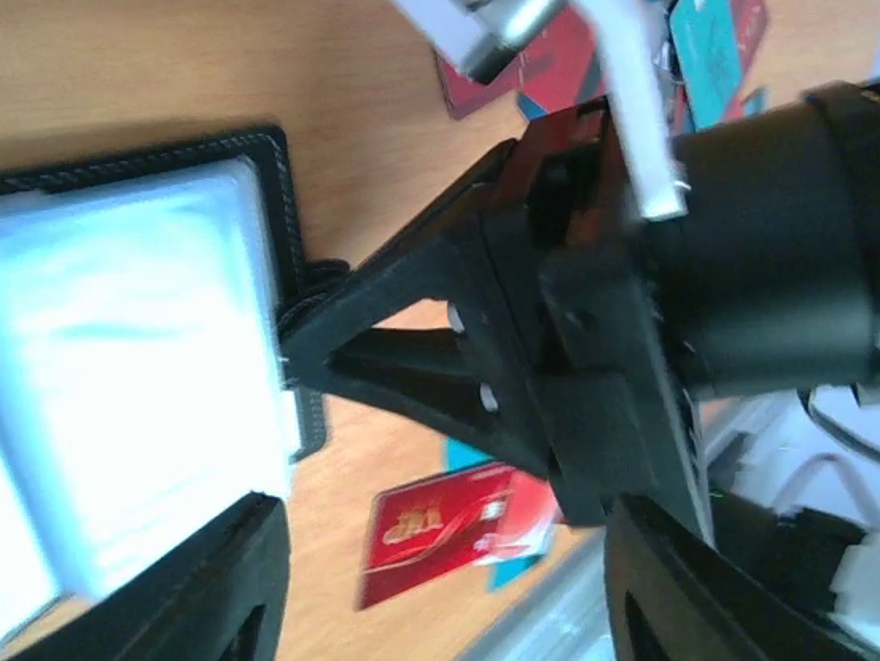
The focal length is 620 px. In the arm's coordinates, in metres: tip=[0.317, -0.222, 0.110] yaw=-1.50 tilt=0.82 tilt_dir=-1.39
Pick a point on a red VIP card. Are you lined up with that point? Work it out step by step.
Red VIP card: pixel (432, 526)
Spot straight below the gripper: (199, 364)
Error right in the picture ~ 0.095 m
Error up in the picture ~ -0.115 m
Picture right, in the arm's axes = (cos(yaw), sin(yaw)) = (cos(-1.50), sin(-1.50)) = (0.071, -0.997)
Picture up, in the arm's axes = (-sin(yaw), cos(yaw)) = (0.997, 0.071)
Move = error right * picture right + error up * picture up = 0.095 * (0.071, -0.997) + (-0.115) * (0.997, 0.071) = (-0.108, -0.103) m
New position = tip + move = (0.317, -0.222) + (-0.108, -0.103) = (0.209, -0.325) m
Distance to move = sqrt((-0.108)**2 + (-0.103)**2) = 0.149 m
Lined up (within 0.02 m)? 0.149 >= 0.02, so no
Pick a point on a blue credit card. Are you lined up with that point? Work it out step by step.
Blue credit card: pixel (704, 34)
Spot straight below the gripper: (199, 364)
Error right in the picture ~ 0.268 m
Error up in the picture ~ 0.082 m
Picture right, in the arm's axes = (cos(yaw), sin(yaw)) = (cos(-1.50), sin(-1.50)) = (0.071, -0.997)
Picture up, in the arm's axes = (-sin(yaw), cos(yaw)) = (0.997, 0.071)
Move = error right * picture right + error up * picture up = 0.268 * (0.071, -0.997) + 0.082 * (0.997, 0.071) = (0.101, -0.261) m
New position = tip + move = (0.317, -0.222) + (0.101, -0.261) = (0.418, -0.483) m
Distance to move = sqrt(0.101**2 + (-0.261)**2) = 0.280 m
Lined up (within 0.02 m)? 0.280 >= 0.02, so no
